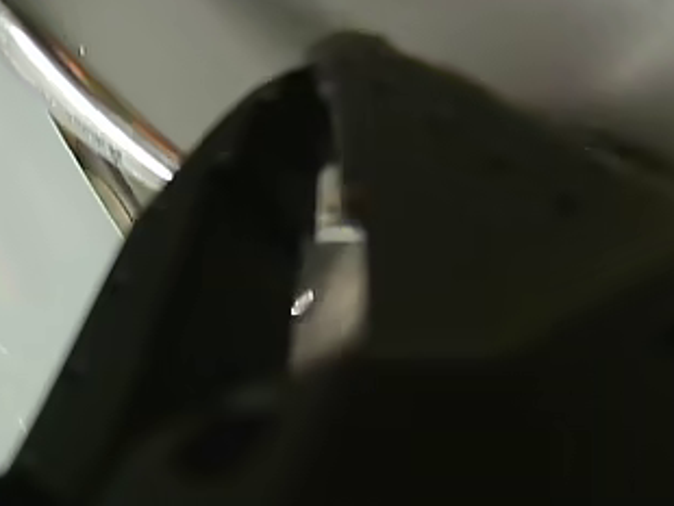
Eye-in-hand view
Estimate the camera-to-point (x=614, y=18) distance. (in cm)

approx. 30.6 centimetres

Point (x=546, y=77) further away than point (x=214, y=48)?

no

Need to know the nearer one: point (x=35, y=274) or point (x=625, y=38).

point (x=625, y=38)

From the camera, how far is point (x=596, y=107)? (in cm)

approx. 33.1 centimetres

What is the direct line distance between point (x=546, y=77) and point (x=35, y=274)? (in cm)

approx. 42.7 centimetres

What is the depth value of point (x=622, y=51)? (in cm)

approx. 31.1 centimetres

